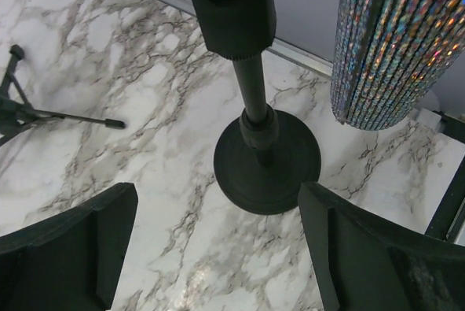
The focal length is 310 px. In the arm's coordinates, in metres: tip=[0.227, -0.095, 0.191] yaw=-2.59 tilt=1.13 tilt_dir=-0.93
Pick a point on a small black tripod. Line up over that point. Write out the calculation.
Small black tripod: pixel (9, 117)
Going straight down, the gripper lands at: (256, 210)
Error right in the image: about -0.252 m
Error up in the image: about 0.099 m
Image right, in the arm's axes = (cos(yaw), sin(yaw)) = (cos(-2.59), sin(-2.59)) = (-0.852, -0.524)
Image up, in the arm's axes = (-sin(yaw), cos(yaw)) = (0.524, -0.852)
Move = error right * image right + error up * image up = -0.252 * (-0.852, -0.524) + 0.099 * (0.524, -0.852) = (0.267, 0.048) m
Target = tip + move = (0.227, -0.095) + (0.267, 0.048) = (0.494, -0.047) m
Distance to move = sqrt(0.267^2 + 0.048^2) = 0.271 m
Lined up to begin with (within 0.02 m)? 0.271 >= 0.02, so no
